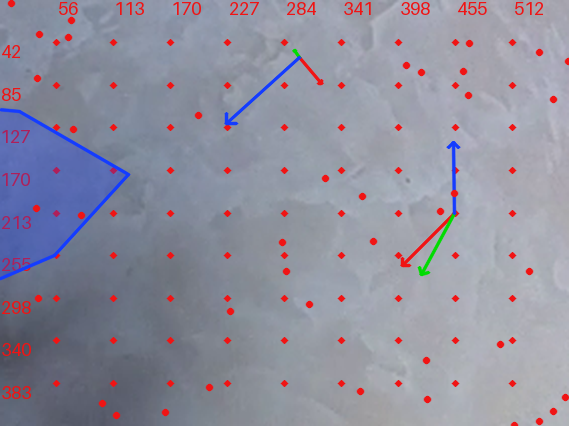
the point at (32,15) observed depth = 164 millimeters
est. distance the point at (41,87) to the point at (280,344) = 82 millimeters
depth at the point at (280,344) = 163 millimeters
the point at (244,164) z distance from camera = 175 millimeters
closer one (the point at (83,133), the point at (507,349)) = the point at (83,133)
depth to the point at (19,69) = 158 millimeters
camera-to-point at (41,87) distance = 159 millimeters
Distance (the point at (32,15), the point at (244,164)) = 65 millimeters
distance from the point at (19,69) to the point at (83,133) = 22 millimeters
